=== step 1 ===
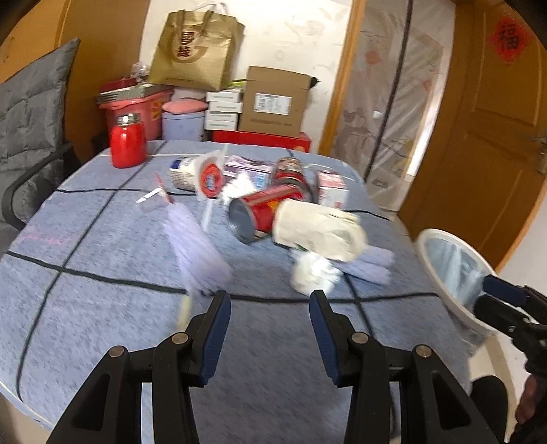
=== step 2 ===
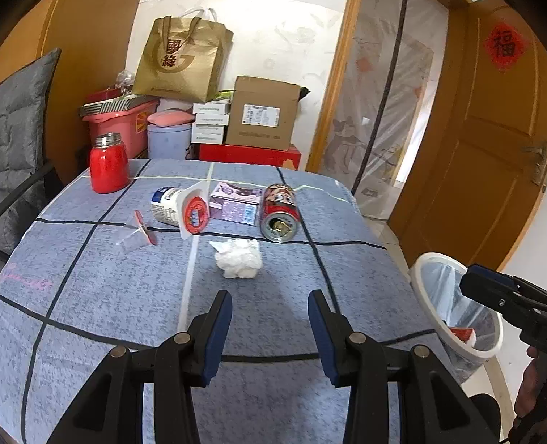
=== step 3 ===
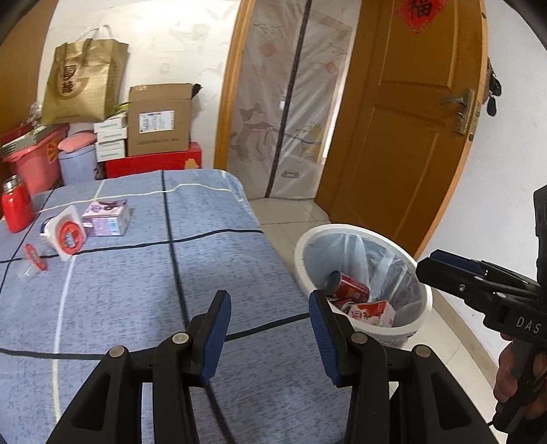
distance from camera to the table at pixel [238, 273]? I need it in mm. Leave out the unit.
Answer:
260
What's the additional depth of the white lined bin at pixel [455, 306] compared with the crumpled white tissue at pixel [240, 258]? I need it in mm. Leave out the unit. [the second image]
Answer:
125
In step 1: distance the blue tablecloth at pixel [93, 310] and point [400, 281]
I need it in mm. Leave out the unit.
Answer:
316
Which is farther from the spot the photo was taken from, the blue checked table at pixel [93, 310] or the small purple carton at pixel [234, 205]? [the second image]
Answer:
small purple carton
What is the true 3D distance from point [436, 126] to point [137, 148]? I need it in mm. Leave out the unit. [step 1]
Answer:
1631
